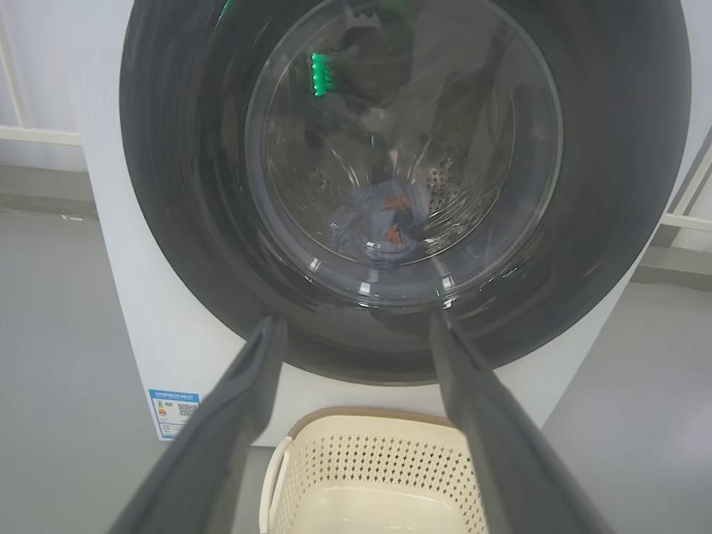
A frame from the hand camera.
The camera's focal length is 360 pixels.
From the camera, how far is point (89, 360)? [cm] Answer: 70.0 cm
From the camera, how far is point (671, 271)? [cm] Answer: 133.4 cm
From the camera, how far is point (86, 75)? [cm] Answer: 31.1 cm
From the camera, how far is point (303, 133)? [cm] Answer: 34.2 cm
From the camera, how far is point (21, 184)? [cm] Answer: 110.5 cm
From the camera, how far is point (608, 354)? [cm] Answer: 91.5 cm
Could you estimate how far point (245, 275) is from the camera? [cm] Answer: 38.0 cm
